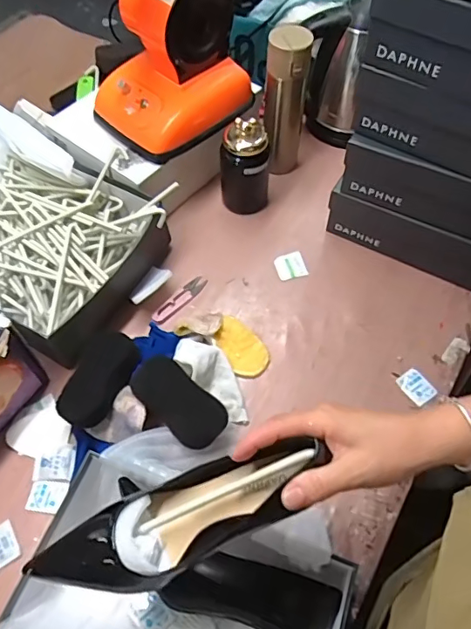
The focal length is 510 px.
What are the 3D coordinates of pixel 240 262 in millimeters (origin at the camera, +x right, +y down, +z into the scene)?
(7, -83, 786)

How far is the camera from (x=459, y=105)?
540mm

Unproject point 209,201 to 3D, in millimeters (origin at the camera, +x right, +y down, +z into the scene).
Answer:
(-43, -189, 837)

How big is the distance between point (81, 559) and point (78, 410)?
233 millimetres

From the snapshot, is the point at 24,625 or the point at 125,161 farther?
the point at 125,161

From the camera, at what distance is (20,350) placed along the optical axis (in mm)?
616

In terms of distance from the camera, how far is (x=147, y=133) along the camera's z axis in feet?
2.368

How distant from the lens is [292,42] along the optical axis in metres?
0.681

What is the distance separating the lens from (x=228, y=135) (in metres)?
0.727

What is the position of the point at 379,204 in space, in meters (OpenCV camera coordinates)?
(0.203, -0.156, 0.712)

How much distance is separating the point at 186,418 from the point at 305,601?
22.9 cm

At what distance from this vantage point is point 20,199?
732 mm

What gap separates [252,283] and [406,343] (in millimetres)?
235

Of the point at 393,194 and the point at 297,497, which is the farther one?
the point at 393,194

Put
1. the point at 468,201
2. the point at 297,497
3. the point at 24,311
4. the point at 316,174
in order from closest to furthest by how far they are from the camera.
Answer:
1. the point at 297,497
2. the point at 468,201
3. the point at 24,311
4. the point at 316,174

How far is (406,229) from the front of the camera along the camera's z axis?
0.723 meters

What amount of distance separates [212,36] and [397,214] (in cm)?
36.3

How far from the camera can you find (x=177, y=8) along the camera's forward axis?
2.111 feet

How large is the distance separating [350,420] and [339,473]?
41 mm

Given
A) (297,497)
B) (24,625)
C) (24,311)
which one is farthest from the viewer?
(24,311)

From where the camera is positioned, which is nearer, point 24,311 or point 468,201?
point 468,201

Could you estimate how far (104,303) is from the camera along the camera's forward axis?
2.269ft

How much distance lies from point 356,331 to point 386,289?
9.1cm
